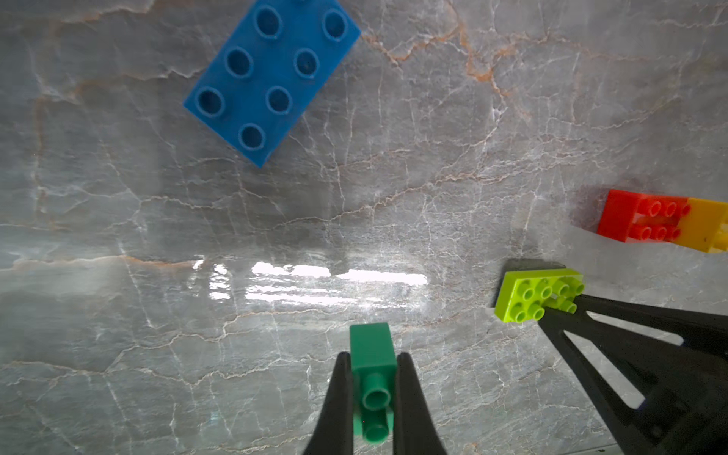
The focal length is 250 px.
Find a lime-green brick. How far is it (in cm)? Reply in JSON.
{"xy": [532, 289], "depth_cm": 16.8}
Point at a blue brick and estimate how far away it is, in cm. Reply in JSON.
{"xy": [269, 71], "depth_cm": 9.1}
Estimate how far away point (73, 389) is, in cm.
12.3
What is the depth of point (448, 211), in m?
0.149
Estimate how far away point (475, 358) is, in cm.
19.2
